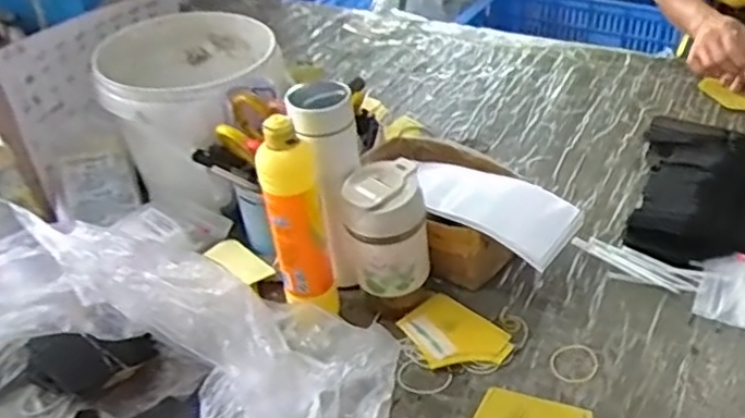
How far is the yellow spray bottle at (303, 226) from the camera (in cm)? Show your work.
Edges: (276, 113), (309, 304)
Real span ≈ 18.9 cm
Apparent span = √((309 − 276)² + (304 − 113)²) = 194 px
Focal length ≈ 720 px
Depth = focal length × real span / apparent span = 720 × 18.9 / 194 = 70.1 cm
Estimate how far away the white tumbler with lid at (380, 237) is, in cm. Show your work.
Edges: (377, 161), (399, 299)
Real span ≈ 14.5 cm
Apparent span = √((399 − 377)² + (299 − 161)²) = 140 px
Depth = focal length × real span / apparent span = 720 × 14.5 / 140 = 74.6 cm
